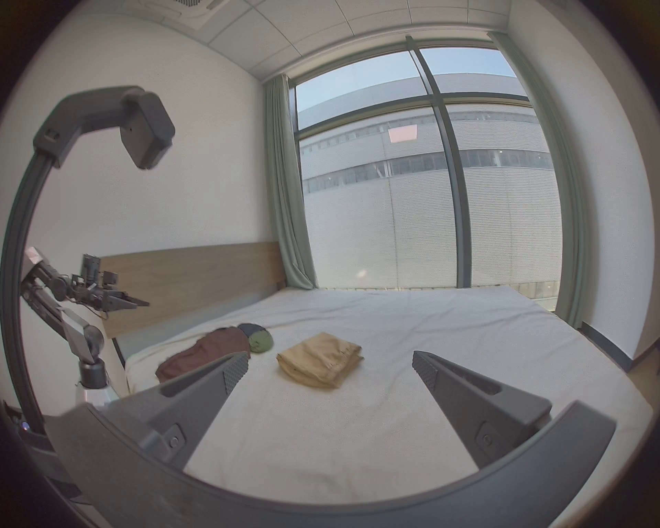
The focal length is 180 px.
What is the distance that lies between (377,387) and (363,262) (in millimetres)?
1201

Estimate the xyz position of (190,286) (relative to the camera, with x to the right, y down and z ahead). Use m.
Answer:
(-0.846, 0.132, 0.921)

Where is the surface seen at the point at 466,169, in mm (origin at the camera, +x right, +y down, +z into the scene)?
(1065, -733, 1061)

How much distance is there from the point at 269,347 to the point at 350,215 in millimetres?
1249

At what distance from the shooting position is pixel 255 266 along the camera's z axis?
1.428m

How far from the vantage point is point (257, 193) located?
5.015 ft

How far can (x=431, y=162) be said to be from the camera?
1.229 m

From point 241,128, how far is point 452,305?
2.191 metres

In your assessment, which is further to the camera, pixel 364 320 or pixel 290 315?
pixel 290 315

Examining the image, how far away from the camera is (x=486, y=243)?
106.7 cm

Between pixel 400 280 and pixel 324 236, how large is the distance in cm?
79.5

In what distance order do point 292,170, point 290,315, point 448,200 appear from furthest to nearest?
point 292,170 → point 448,200 → point 290,315

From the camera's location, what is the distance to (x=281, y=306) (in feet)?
3.953

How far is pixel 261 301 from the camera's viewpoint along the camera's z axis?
1.324 meters

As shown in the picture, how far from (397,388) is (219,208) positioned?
4.855 feet

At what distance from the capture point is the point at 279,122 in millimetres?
1502

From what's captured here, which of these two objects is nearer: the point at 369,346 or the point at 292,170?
the point at 369,346

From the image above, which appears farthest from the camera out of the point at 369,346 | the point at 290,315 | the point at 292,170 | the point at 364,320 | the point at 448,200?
the point at 292,170

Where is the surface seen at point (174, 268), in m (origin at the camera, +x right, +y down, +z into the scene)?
(-0.901, 0.020, 0.838)

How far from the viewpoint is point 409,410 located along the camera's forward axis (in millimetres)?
331

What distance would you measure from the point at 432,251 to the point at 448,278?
0.869ft

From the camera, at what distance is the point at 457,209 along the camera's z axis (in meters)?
1.134

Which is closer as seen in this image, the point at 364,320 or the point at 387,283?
the point at 364,320
